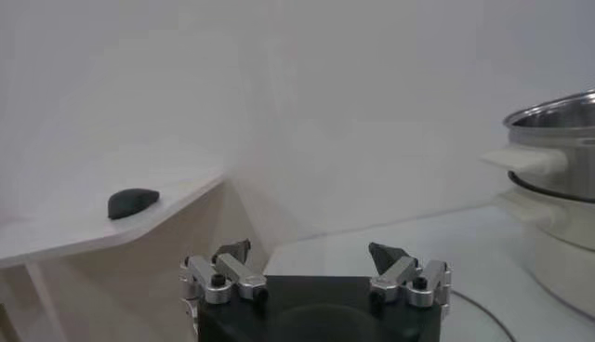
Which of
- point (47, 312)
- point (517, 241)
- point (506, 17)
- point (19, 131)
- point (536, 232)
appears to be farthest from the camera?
point (47, 312)

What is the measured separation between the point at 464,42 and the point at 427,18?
0.290ft

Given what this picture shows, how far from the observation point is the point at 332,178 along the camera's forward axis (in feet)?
2.292

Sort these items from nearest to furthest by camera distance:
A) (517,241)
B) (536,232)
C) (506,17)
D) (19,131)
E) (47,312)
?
(536,232) → (517,241) → (506,17) → (19,131) → (47,312)

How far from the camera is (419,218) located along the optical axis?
677 mm

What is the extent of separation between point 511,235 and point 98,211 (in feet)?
2.736

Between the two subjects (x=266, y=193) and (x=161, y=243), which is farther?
(x=161, y=243)

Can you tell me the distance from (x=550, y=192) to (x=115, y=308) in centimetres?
102.0

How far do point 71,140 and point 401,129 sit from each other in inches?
30.78

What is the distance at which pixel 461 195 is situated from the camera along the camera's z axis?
2.217 ft

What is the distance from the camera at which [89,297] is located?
0.857 meters

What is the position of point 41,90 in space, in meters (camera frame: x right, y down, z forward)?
(-0.609, -0.193, 0.715)

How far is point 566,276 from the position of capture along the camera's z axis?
0.346 m

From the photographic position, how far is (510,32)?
589mm

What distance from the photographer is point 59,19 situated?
667 mm

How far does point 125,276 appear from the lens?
827 millimetres

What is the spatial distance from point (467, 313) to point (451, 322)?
2.6 cm

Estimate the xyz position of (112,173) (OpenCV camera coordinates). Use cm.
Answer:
(-46.3, 0.2, 75.2)

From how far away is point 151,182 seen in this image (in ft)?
2.453

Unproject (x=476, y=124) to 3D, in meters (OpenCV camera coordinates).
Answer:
(0.372, -0.099, 0.637)

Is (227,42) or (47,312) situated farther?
(47,312)

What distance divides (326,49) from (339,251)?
0.419 meters

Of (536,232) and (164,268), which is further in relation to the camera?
(164,268)
